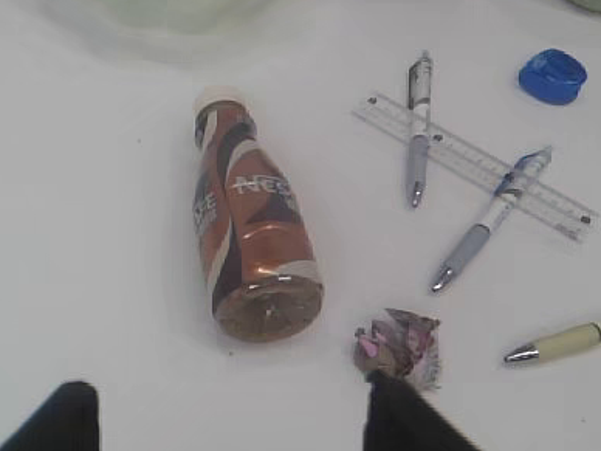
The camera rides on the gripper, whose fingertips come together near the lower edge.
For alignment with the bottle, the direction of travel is right.
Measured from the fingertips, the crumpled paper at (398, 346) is 0.276 metres away.
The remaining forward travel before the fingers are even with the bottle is 0.253 metres.
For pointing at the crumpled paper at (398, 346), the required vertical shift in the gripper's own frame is down.
